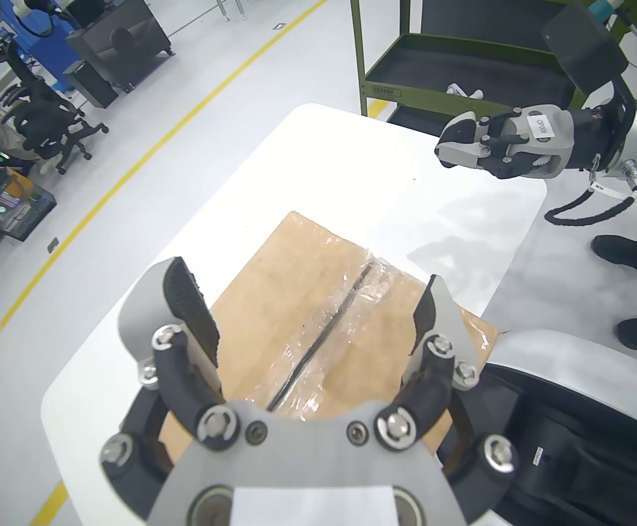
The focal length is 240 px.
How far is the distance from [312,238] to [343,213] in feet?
0.731

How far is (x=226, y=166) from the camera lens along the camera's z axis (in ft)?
5.208

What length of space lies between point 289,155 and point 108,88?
3.450 m

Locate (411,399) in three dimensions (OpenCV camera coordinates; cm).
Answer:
(3.0, 4.0, 6.8)

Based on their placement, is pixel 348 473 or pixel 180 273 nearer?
pixel 348 473

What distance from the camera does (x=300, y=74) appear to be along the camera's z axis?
1820 mm

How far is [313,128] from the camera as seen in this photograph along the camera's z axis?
59.1 centimetres

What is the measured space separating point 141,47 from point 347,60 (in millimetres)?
2419

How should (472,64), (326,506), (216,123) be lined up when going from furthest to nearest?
1. (216,123)
2. (472,64)
3. (326,506)

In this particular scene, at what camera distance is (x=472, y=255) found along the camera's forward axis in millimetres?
379

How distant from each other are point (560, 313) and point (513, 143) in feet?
3.185

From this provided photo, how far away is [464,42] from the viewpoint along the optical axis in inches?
31.74

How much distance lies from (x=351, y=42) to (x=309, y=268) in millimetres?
2437

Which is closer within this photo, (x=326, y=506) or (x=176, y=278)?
(x=326, y=506)

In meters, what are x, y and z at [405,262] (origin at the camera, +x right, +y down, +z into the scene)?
(0.161, -0.003, 0.402)

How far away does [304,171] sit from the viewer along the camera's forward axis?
1.781 ft

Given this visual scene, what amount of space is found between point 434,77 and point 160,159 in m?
1.918

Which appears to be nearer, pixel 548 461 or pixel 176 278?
pixel 176 278

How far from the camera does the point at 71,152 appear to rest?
2273mm

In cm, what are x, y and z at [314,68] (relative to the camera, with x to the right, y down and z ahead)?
(3.4, -153.4, 180.8)

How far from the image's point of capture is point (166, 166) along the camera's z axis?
5.779 feet

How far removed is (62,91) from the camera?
2997mm

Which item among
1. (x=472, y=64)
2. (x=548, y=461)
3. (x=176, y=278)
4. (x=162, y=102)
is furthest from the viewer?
(x=162, y=102)
